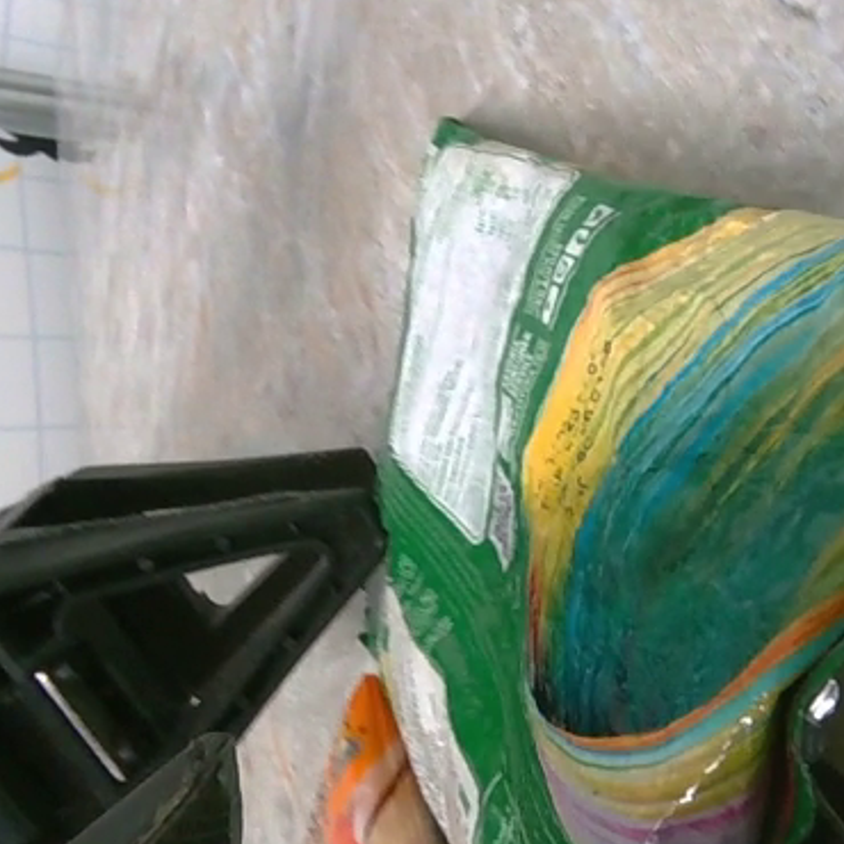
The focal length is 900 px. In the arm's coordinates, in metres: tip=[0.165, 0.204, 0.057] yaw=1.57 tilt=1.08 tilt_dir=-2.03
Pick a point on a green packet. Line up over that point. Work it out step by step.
Green packet: pixel (696, 429)
Where the gripper would land: (543, 768)
Error right in the image ~ 0.018 m
Error up in the image ~ 0.037 m
Image right, in the arm's axes = (cos(yaw), sin(yaw)) = (cos(1.57), sin(1.57)) = (0.001, 1.000)
Image up, in the arm's axes = (-sin(yaw), cos(yaw)) = (-1.000, 0.001)
Move = error right * image right + error up * image up = 0.018 * (0.001, 1.000) + 0.037 * (-1.000, 0.001) = (-0.037, 0.018) m
Goal = tip + move = (0.165, 0.204) + (-0.037, 0.018) = (0.128, 0.222) m
Distance to move = sqrt((-0.037)**2 + 0.018**2) = 0.041 m
Lined up before moving (within 0.02 m)? 0.041 >= 0.02, so no
